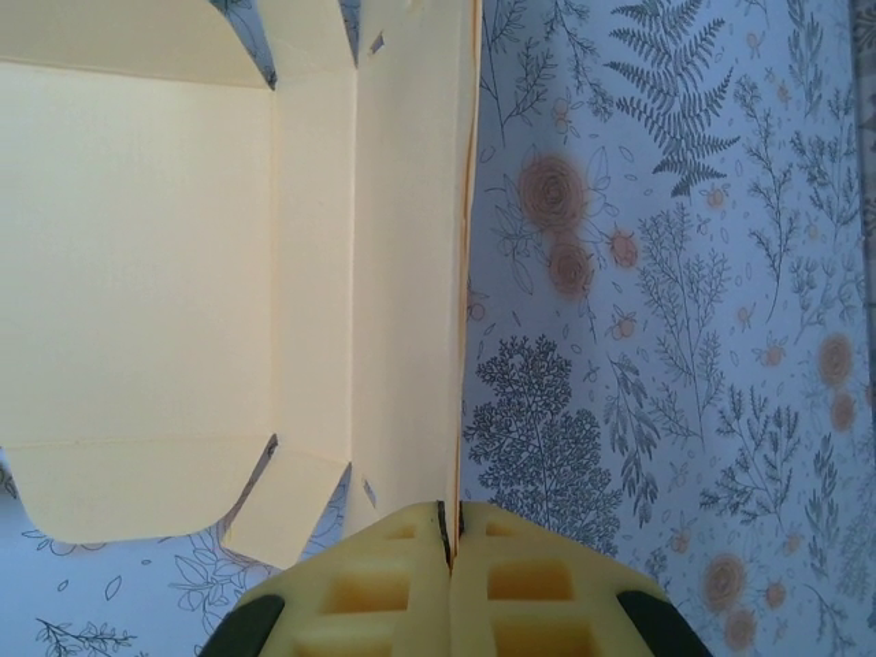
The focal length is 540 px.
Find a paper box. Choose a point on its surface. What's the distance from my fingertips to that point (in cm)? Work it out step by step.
Where the fingertips would meet: at (448, 531), depth ~ 9.3 cm
Paper box: at (236, 253), depth ~ 21.7 cm
Forward = object depth - fingertip depth = 21.7 - 9.3 = 12.4 cm
Right of the fingertips ~ -8.5 cm
Down from the fingertips ~ -6.6 cm
Total distance = sqrt(forward**2 + right**2 + down**2) = sqrt(12.4**2 + (-8.5)**2 + (-6.6)**2) = 16.4 cm
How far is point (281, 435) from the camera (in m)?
0.22
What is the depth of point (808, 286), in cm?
37.5
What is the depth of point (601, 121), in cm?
30.1
